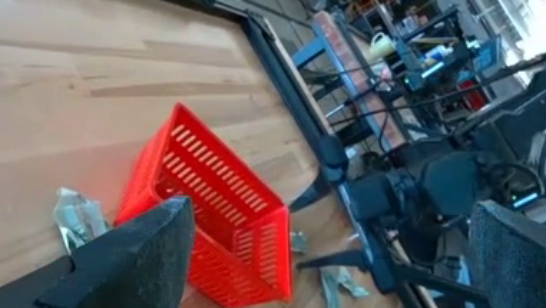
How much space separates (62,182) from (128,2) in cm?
27.4

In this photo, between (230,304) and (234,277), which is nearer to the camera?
(234,277)

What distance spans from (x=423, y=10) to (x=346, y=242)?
3.709m

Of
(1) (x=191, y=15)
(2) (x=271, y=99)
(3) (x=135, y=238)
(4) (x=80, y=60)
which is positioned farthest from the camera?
(2) (x=271, y=99)

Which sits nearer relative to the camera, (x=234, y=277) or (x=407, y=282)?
(x=234, y=277)

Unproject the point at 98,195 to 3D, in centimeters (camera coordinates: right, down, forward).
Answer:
(-12.4, 3.0, 33.8)

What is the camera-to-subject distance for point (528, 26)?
3.770 m

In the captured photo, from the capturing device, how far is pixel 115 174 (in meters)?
0.363

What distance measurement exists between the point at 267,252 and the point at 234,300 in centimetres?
5.6

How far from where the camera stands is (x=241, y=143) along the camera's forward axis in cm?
57.3

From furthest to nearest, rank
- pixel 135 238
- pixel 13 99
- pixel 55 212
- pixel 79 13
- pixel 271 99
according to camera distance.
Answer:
pixel 271 99, pixel 79 13, pixel 13 99, pixel 55 212, pixel 135 238

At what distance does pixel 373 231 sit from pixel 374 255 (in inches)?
1.10

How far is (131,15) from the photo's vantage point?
50.9cm

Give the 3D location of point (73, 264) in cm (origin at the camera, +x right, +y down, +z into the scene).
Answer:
(-3.1, 1.7, 7.5)

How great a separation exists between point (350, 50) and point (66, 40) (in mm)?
1488

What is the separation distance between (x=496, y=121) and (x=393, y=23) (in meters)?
3.657

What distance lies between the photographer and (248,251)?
42.8 centimetres

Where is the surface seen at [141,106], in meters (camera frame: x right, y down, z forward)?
(-0.122, -0.044, 0.437)

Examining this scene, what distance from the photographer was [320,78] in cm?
203.6

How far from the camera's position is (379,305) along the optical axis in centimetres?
68.2

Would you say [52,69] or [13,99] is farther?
[52,69]

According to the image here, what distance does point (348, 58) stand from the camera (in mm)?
1754

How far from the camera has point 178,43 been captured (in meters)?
0.567
